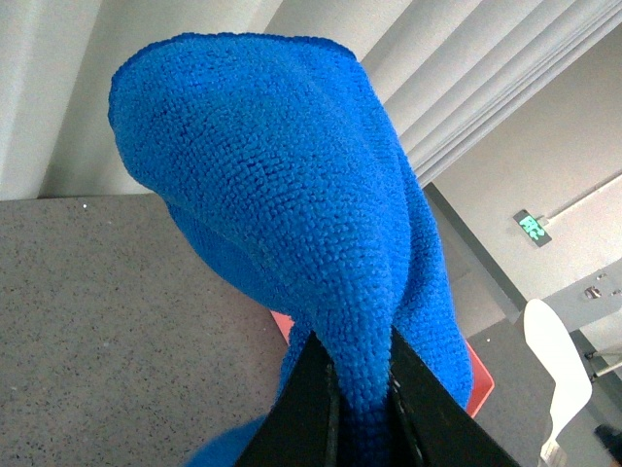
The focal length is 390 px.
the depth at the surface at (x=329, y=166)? 0.091 m
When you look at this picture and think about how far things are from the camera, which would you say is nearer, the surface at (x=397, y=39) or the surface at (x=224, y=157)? The surface at (x=224, y=157)
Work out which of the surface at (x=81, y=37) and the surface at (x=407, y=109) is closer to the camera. The surface at (x=81, y=37)
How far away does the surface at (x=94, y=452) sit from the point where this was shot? 0.308 m
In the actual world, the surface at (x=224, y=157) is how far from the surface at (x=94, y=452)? 0.325 m
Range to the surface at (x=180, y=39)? 0.115 m
